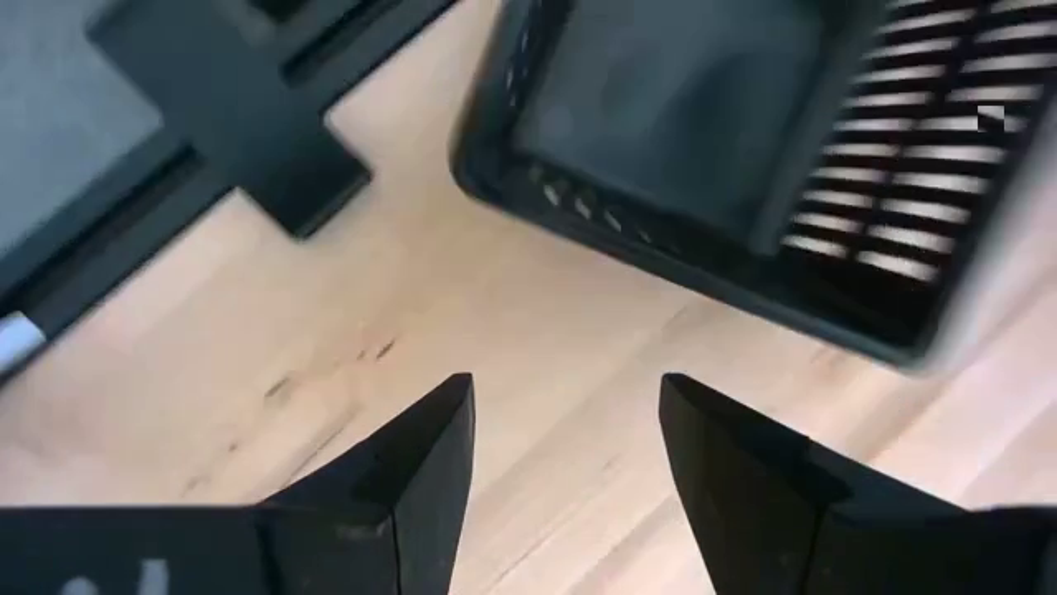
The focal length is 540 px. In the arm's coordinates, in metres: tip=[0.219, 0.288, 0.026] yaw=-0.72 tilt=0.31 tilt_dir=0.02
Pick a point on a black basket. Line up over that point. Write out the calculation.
Black basket: pixel (823, 233)
Going straight down, the gripper lands at: (534, 349)
Gap right in the image ≈ 0.081 m
Gap up in the image ≈ 0.031 m
Image right, in the arm's axes = (cos(yaw), sin(yaw)) = (cos(-0.72), sin(-0.72)) = (0.752, -0.659)
Image up, in the arm's axes = (-sin(yaw), cos(yaw)) = (0.659, 0.752)
Move = gap right · image right + gap up · image up = 0.081 · (0.752, -0.659) + 0.031 · (0.659, 0.752) = (0.081, -0.030) m
Goal = tip + move = (0.219, 0.288) + (0.081, -0.030) = (0.300, 0.258) m
Length of the move = √(0.081² + (-0.030)²) = 0.086 m
Lined up already (within 0.02 m)? 0.086 ≥ 0.02, so no
